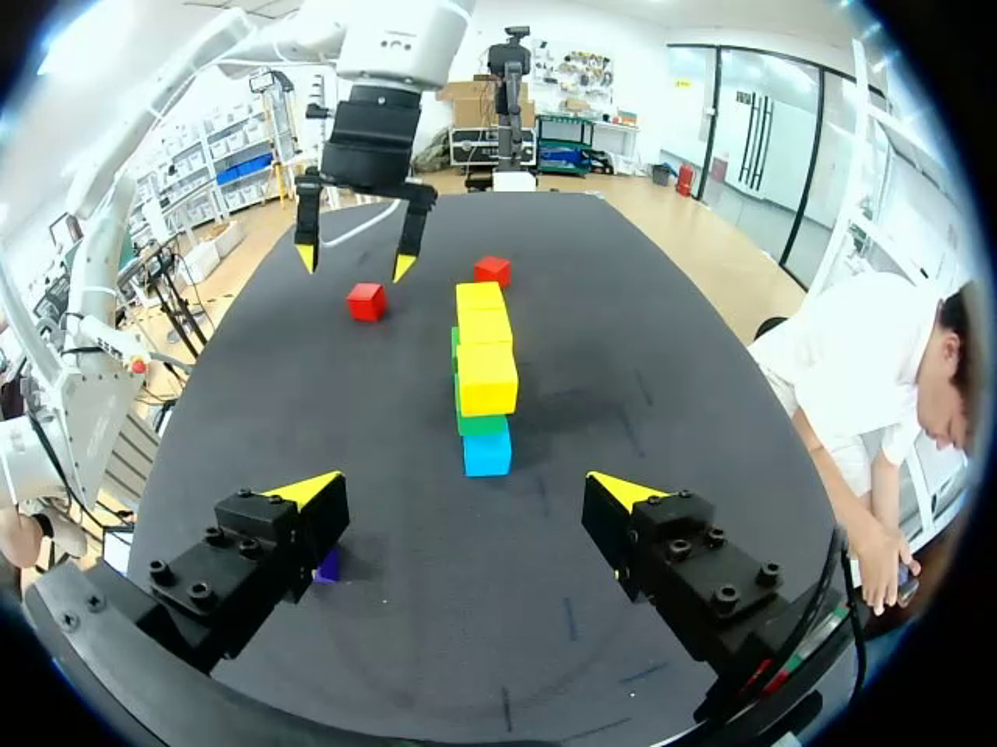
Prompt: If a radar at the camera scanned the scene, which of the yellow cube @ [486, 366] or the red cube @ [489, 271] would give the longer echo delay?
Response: the red cube

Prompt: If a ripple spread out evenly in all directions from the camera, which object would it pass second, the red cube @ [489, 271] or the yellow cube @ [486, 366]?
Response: the red cube

